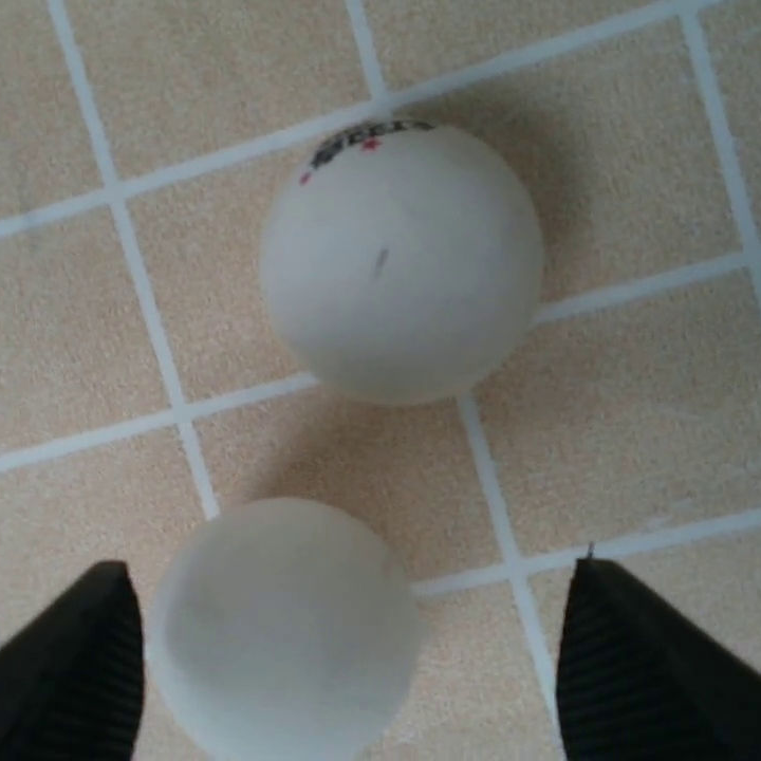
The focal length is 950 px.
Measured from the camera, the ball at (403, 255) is 0.12 meters away.
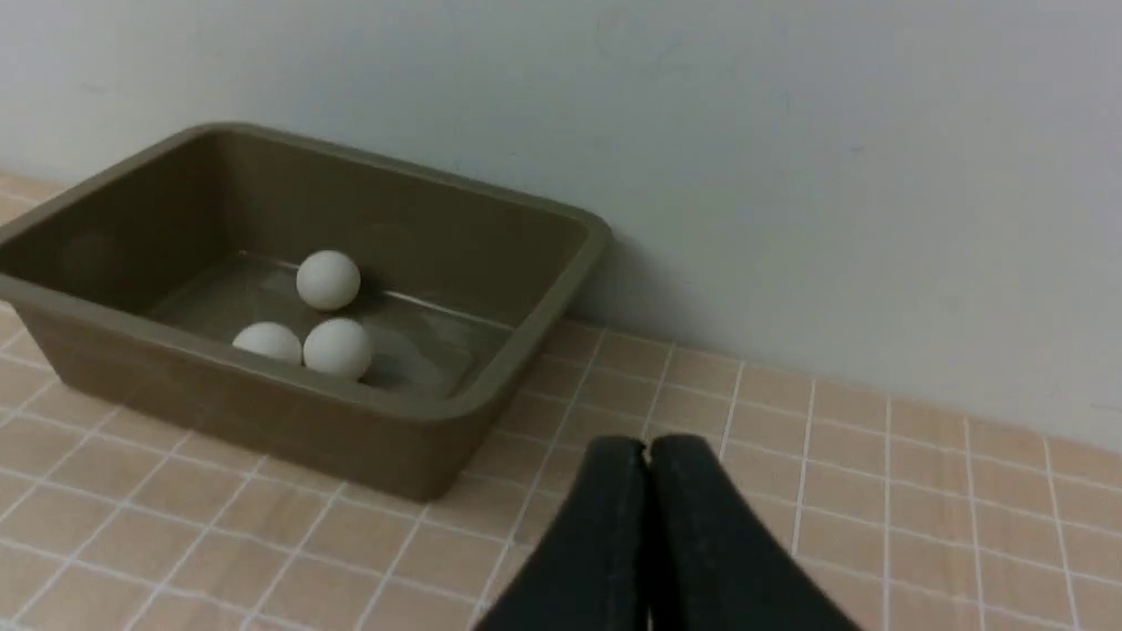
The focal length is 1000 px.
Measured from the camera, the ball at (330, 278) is 0.65 meters away.
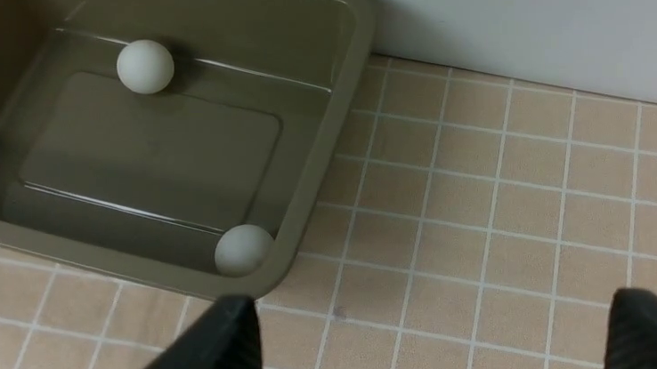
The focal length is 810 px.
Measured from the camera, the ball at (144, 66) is 0.59 meters away.
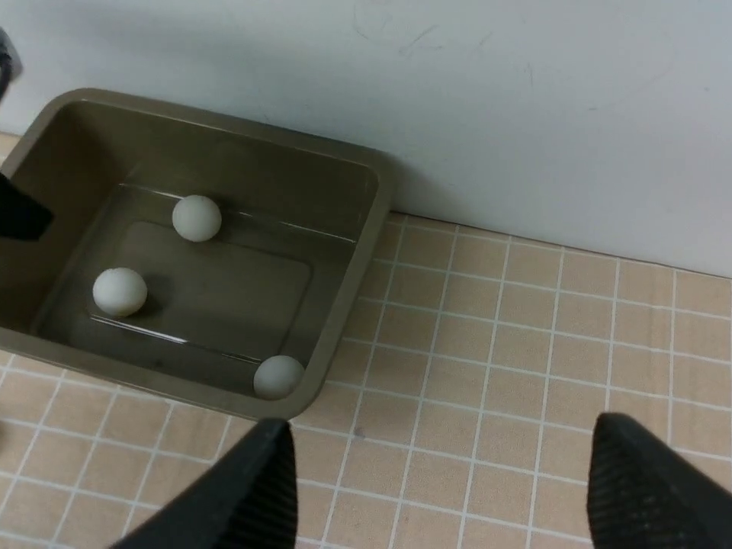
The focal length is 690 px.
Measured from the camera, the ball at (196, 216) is 0.59 meters away.
